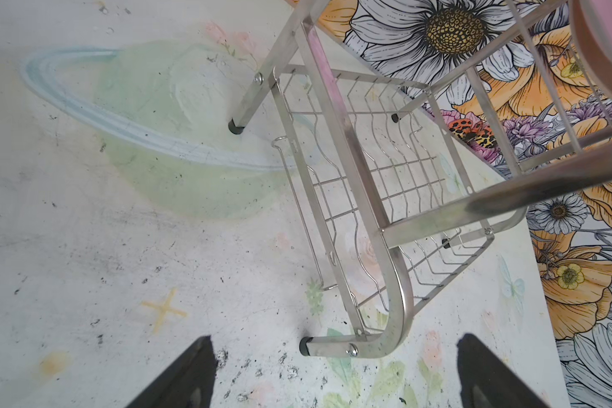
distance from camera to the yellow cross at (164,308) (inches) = 9
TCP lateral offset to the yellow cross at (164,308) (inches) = 5 to the left
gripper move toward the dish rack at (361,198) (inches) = 1 to the right, 0 up, 4 forward
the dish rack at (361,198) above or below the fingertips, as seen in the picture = above
